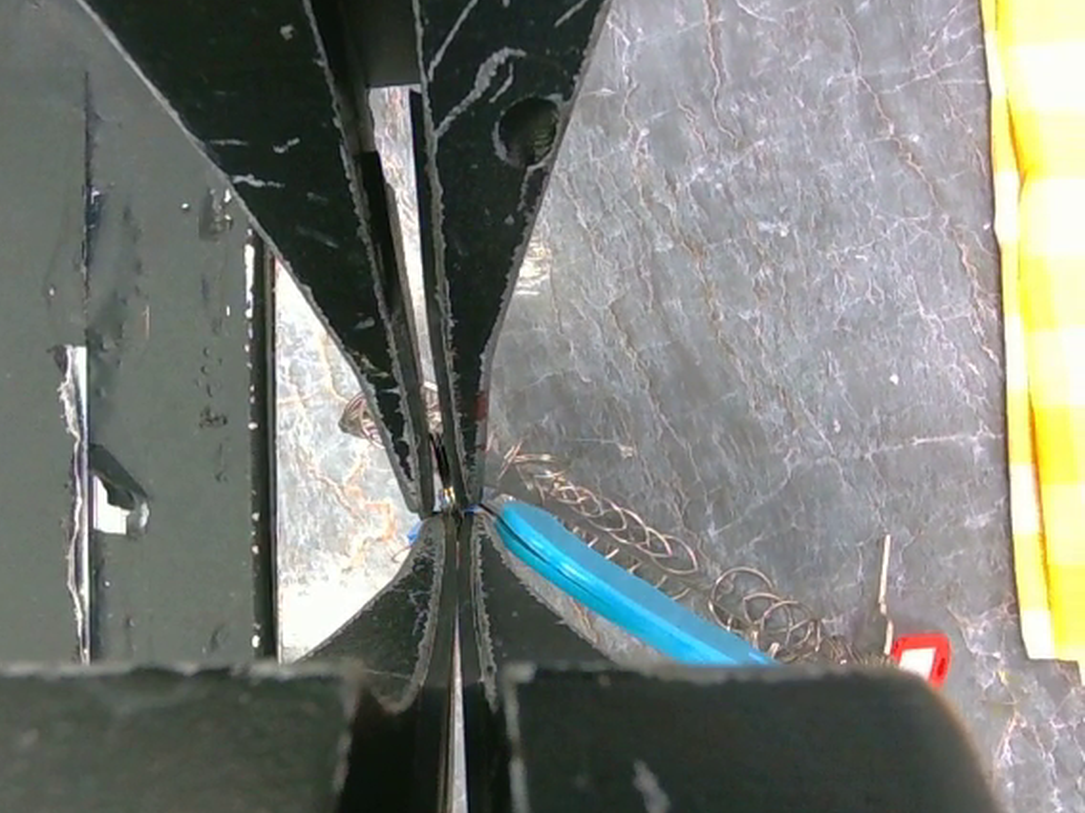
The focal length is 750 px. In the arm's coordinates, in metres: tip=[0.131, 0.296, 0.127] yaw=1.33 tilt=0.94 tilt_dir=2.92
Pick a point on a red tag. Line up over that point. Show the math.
Red tag: at (921, 655)
Going straight down, the gripper lands at: (472, 514)
Offset right in the picture ≈ 0.152 m
Offset up in the picture ≈ -0.048 m
Picture right, in the arm's axes = (cos(yaw), sin(yaw)) = (cos(1.33), sin(1.33)) = (0.238, 0.971)
Picture up, in the arm's axes = (-sin(yaw), cos(yaw)) = (-0.971, 0.238)
Move = offset right * picture right + offset up * picture up = 0.152 * (0.238, 0.971) + (-0.048) * (-0.971, 0.238) = (0.083, 0.136) m
Target = tip + move = (0.131, 0.296) + (0.083, 0.136) = (0.214, 0.432) m
Distance to move = sqrt(0.083^2 + 0.136^2) = 0.159 m
Already lined up (within 0.02 m)? 0.159 >= 0.02, so no
